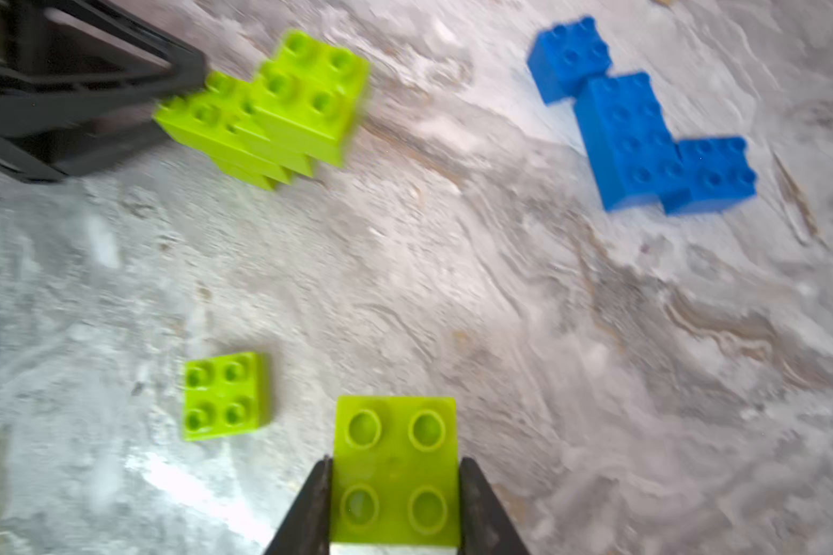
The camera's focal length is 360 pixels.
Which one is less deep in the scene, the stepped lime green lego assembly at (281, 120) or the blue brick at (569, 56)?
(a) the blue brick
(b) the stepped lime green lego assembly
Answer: b
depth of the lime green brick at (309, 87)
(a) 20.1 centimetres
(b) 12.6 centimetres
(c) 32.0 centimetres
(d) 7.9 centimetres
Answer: b
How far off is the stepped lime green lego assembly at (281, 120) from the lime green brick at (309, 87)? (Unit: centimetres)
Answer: 1.5 centimetres
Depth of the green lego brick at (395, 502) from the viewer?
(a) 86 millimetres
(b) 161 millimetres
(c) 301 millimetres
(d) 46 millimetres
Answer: a
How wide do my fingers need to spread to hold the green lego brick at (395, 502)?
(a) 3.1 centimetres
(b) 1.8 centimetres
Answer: a
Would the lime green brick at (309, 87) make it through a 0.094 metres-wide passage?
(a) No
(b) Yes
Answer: b
